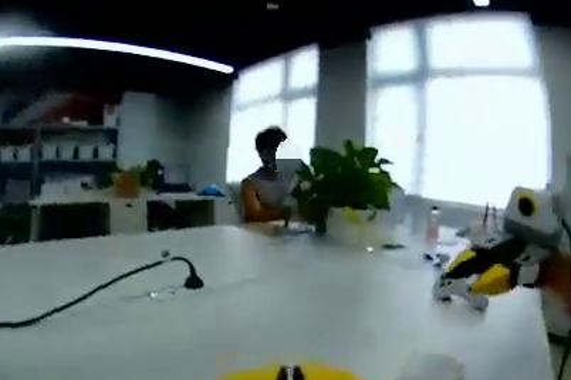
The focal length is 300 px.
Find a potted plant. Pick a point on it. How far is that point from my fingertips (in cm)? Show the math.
Where the fingertips would meet: pixel (285, 349), depth ≈ 12.4 cm
Potted plant: pixel (343, 192), depth ≈ 103.4 cm
Forward = object depth - fingertip depth = 103.4 - 12.4 = 91.0 cm
Right of the fingertips ≈ 18.6 cm
Down from the fingertips ≈ -20.3 cm
Total distance = sqrt(forward^2 + right^2 + down^2) = sqrt(91.0^2 + 18.6^2 + (-20.3)^2) = 95.1 cm
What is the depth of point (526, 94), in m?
1.616
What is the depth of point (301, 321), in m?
0.439
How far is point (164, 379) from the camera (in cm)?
26.2
